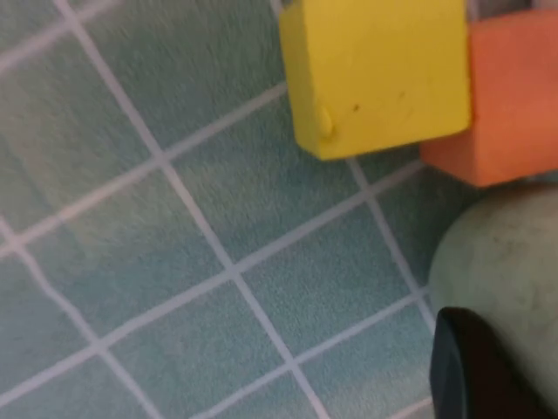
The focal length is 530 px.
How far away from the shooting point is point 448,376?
10.5 centimetres

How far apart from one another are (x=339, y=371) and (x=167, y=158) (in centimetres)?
9.4

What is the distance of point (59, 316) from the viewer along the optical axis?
0.544ft

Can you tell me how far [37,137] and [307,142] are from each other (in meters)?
0.08

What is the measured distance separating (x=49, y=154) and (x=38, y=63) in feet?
0.08

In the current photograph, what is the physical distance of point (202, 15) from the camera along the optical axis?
0.14m

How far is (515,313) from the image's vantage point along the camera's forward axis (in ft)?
0.34

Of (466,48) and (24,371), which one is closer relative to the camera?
(466,48)

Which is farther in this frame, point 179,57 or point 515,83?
point 179,57

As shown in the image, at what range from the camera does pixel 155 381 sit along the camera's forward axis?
0.18 m

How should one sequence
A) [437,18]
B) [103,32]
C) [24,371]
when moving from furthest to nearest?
[24,371], [103,32], [437,18]

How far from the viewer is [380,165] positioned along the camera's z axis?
0.17 m

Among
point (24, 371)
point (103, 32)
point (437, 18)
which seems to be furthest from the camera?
point (24, 371)

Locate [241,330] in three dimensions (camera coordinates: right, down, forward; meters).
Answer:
(-0.013, 0.038, 0.176)

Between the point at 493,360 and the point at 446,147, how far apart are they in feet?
0.22

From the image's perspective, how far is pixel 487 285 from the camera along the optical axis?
11.8 cm

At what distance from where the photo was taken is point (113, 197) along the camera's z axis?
6.19 inches

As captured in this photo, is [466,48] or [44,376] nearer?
[466,48]

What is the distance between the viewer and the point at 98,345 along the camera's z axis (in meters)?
0.17

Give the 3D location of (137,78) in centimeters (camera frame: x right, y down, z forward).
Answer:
(-4.0, -3.8, 14.8)

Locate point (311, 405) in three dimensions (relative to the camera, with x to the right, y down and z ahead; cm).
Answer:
(1.1, 6.7, 18.7)

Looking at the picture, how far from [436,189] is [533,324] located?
3.05 inches

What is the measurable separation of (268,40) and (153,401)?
12.2 centimetres
